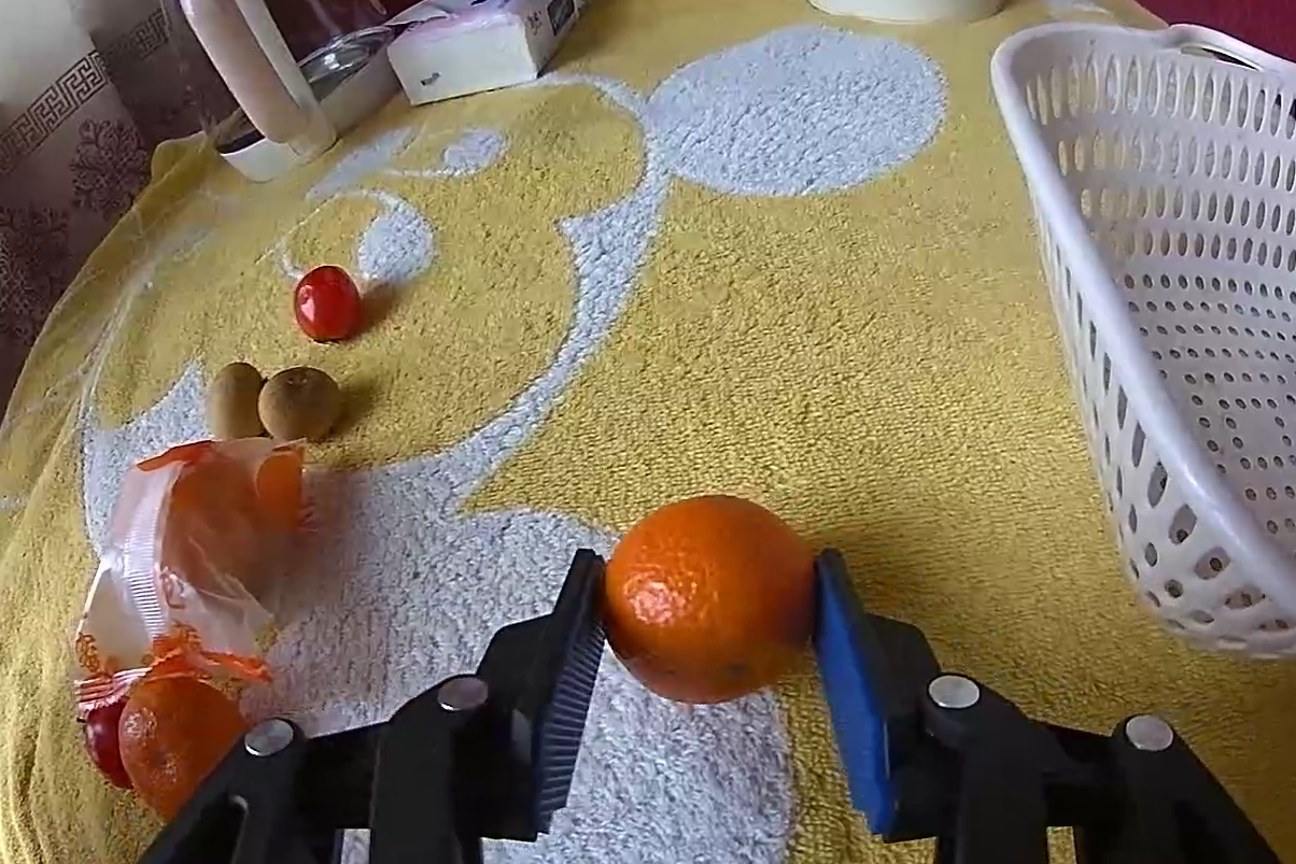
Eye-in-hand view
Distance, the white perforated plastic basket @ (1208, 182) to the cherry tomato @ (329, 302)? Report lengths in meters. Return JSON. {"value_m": 0.294}
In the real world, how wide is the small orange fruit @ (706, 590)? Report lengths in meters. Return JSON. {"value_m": 0.035}
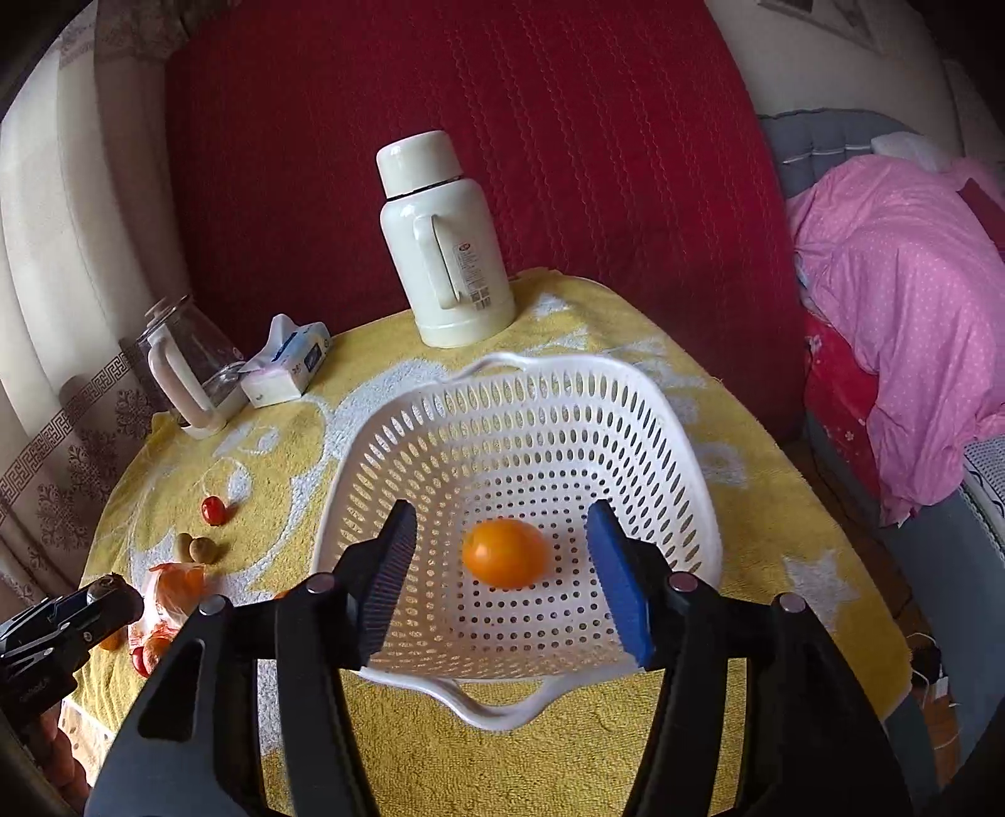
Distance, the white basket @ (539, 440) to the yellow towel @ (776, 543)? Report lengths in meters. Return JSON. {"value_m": 0.162}
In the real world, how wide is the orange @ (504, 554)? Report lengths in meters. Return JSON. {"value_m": 0.042}
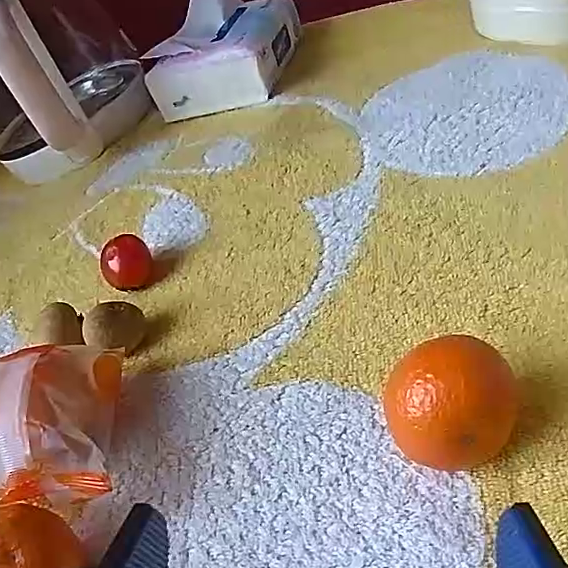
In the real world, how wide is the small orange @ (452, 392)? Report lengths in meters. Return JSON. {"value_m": 0.038}
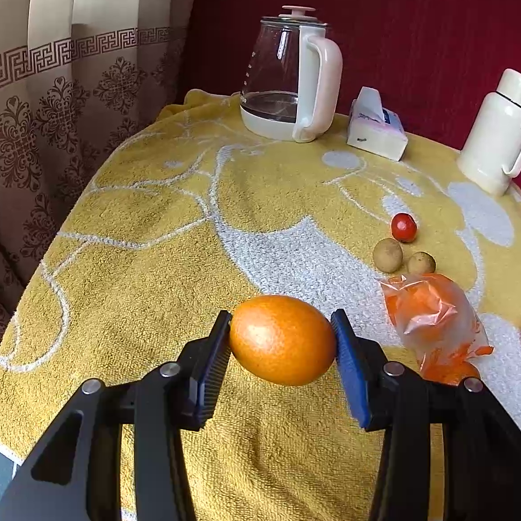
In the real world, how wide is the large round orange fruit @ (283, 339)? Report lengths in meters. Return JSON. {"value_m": 0.042}
